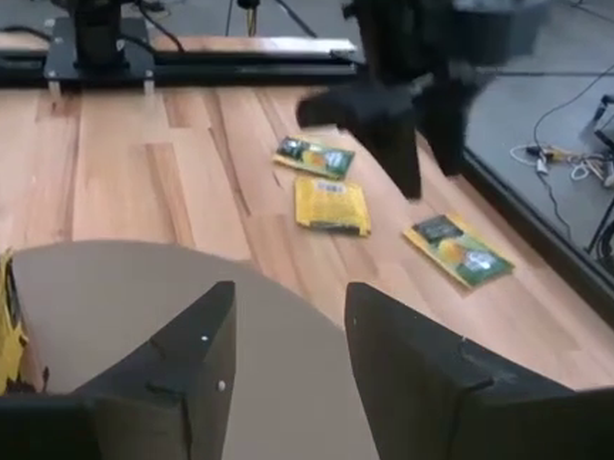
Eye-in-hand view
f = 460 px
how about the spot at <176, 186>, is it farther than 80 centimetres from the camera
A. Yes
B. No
B. No
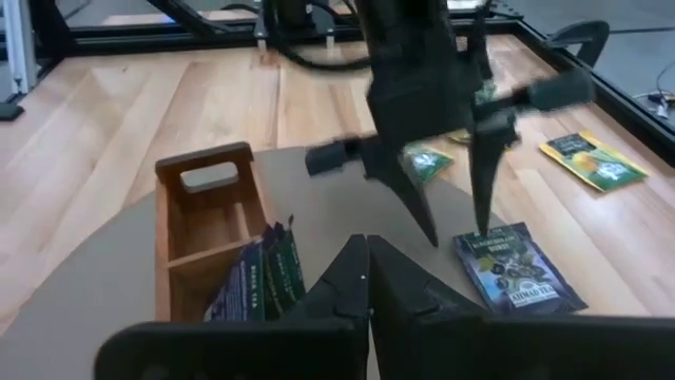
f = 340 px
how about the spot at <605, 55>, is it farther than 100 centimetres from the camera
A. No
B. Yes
B. Yes
